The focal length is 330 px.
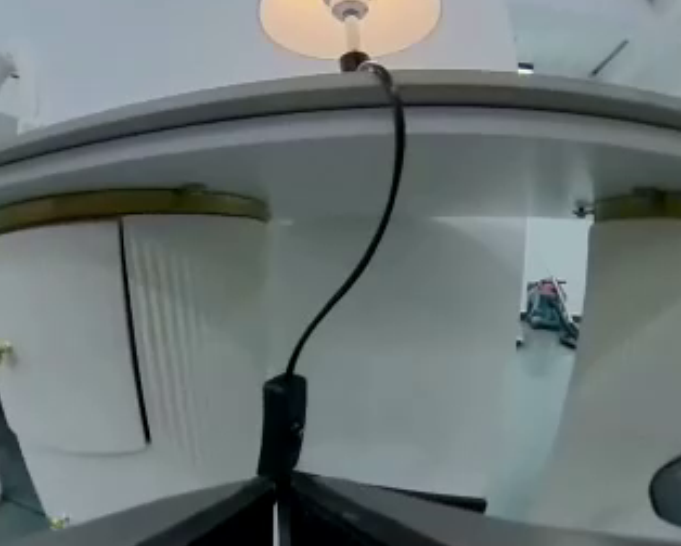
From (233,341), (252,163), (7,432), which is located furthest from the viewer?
(7,432)

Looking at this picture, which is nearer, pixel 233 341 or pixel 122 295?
pixel 122 295

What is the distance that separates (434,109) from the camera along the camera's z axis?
17.6cm

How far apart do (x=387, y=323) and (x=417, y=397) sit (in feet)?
0.60

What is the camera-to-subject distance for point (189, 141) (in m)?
0.18

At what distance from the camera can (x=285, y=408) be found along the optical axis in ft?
0.50

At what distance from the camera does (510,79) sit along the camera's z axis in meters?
0.15

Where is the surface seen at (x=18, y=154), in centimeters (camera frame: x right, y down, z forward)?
(-21.6, -9.3, 16.0)

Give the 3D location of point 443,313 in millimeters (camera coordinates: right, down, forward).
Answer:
(217, 81, 687)

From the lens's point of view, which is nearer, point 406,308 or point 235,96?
point 235,96

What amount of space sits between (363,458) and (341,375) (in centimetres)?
23.0

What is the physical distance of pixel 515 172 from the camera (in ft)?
0.84

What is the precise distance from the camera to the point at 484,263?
2.183 feet

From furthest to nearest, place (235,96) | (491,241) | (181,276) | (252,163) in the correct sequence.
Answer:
(491,241) > (181,276) > (252,163) > (235,96)

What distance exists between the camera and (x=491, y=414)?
68.2 centimetres

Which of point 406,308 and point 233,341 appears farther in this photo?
point 406,308

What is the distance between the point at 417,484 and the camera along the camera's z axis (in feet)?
2.38

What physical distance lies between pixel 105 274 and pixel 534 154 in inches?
13.42

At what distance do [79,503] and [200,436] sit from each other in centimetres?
17.7

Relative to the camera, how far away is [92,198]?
0.24m

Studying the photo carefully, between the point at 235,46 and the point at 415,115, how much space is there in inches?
30.97

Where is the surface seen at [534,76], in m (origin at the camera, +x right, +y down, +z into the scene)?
(0.099, -0.099, 0.149)

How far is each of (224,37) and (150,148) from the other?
779 mm
